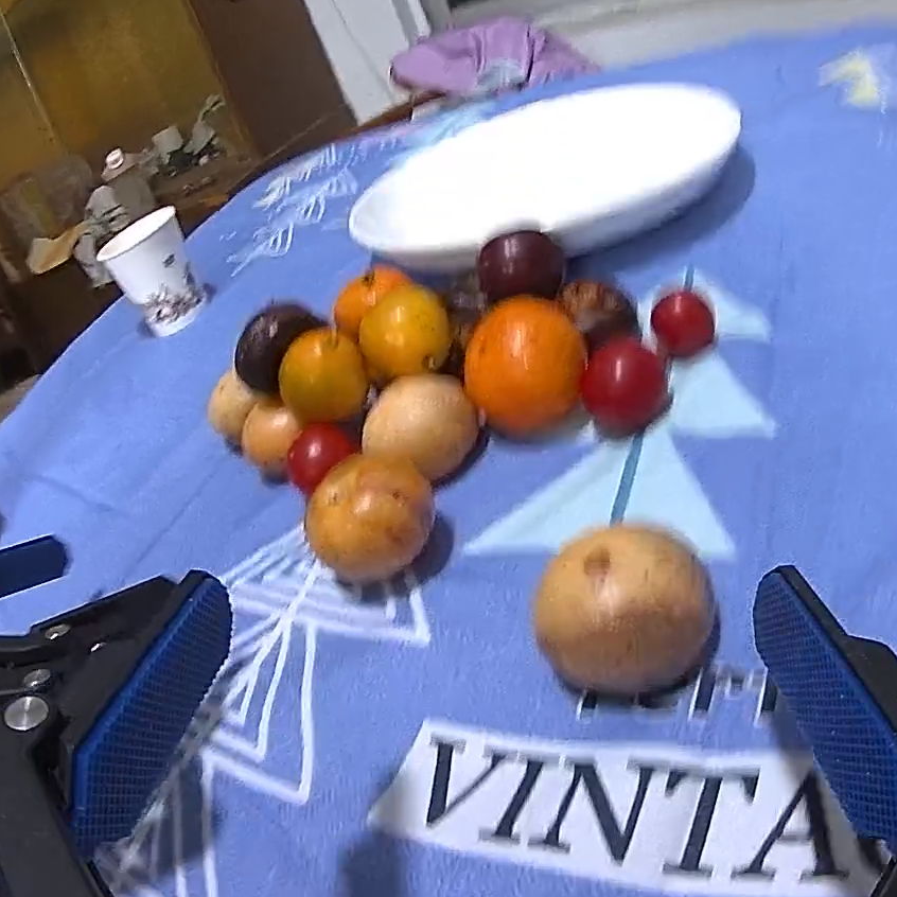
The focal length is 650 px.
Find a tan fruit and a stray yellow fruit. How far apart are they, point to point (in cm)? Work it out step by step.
Tan fruit: at (423, 421), depth ≈ 23.4 cm
Stray yellow fruit: at (322, 379), depth ≈ 25.0 cm
Offset in the image plane ≈ 4.5 cm
Depth offset = 25.0 − 23.4 = 1.6 cm
Distance = √(offset in the image plane² + depth offset²) = √(4.5² + 1.6²) = 4.8 cm
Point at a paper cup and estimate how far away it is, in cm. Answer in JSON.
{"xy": [146, 259], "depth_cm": 43.5}
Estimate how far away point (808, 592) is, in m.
0.095
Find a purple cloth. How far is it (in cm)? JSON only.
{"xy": [505, 53], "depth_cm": 113.2}
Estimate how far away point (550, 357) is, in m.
0.230
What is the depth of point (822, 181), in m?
0.336
